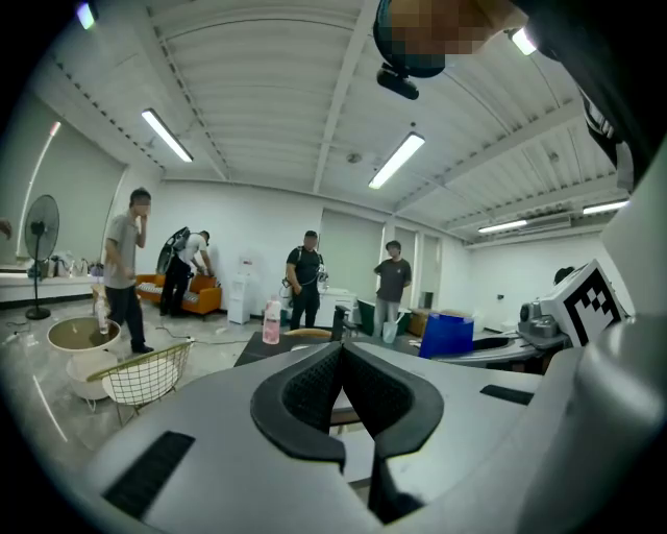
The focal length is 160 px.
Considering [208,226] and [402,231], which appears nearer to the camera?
[208,226]

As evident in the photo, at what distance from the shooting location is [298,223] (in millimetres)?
2954

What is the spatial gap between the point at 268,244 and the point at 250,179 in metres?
1.318

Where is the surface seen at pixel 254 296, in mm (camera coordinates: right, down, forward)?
(-1488, 573, 2670)

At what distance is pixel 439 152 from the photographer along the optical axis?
1.548m

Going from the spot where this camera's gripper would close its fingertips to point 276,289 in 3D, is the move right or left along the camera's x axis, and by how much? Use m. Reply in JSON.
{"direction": "left", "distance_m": 1.099}

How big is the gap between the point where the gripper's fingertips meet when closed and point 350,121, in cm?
210.5

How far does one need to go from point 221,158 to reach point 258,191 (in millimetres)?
937

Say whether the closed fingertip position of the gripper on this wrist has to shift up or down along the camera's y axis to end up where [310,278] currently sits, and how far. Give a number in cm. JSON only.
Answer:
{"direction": "down", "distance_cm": 12.8}

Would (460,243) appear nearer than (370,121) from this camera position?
No

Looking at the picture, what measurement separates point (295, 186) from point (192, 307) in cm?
273.8

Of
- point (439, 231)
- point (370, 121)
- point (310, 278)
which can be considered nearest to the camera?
point (370, 121)

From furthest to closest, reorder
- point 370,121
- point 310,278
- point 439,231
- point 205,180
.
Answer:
point 439,231
point 205,180
point 310,278
point 370,121

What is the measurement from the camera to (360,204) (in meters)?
3.101

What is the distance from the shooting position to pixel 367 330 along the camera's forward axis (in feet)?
8.843

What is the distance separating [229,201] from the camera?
261.6 cm

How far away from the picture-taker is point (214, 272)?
2.498 m

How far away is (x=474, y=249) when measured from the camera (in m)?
3.928

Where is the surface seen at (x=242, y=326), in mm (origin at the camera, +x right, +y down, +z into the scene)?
(-1472, 967, 2169)

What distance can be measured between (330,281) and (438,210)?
281.0 centimetres

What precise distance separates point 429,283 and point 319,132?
155.52 inches

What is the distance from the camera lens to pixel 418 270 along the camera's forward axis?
355.7 centimetres

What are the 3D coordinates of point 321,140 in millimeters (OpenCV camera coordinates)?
(-184, -1602, 1691)

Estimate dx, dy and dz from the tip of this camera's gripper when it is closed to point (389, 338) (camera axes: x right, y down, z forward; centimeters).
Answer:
(27.0, 32.7, 64.4)

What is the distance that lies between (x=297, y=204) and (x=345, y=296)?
6.538ft

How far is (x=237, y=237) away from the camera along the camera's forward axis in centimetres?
264.3

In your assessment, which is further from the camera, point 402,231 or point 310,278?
point 402,231
